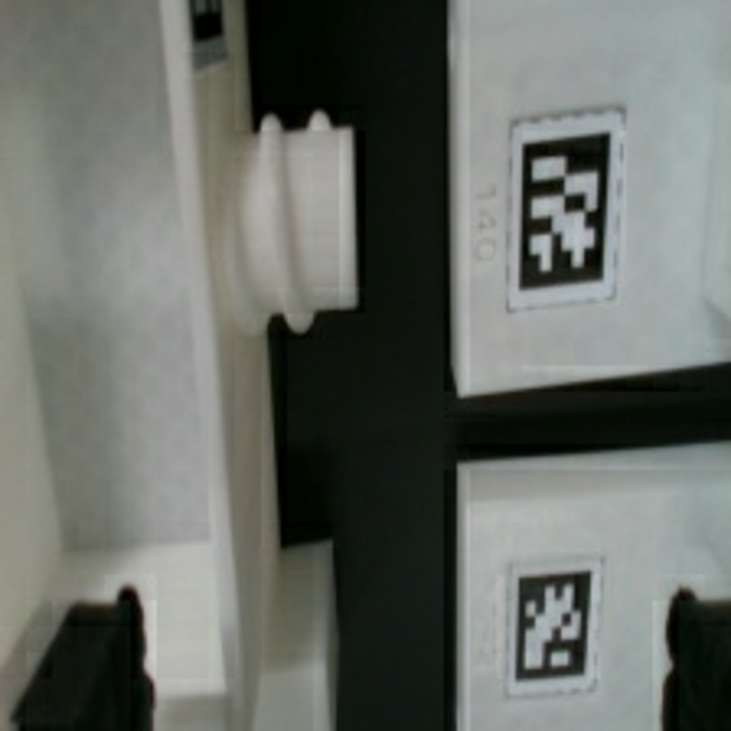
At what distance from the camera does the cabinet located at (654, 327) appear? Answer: approximately 12.6 cm
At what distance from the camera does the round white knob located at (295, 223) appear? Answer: approximately 9.4 cm
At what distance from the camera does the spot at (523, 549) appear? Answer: approximately 14.0 cm
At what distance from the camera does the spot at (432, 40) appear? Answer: approximately 12.4 cm
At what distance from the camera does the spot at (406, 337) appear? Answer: approximately 14.0 cm
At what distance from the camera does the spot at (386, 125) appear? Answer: approximately 12.8 cm
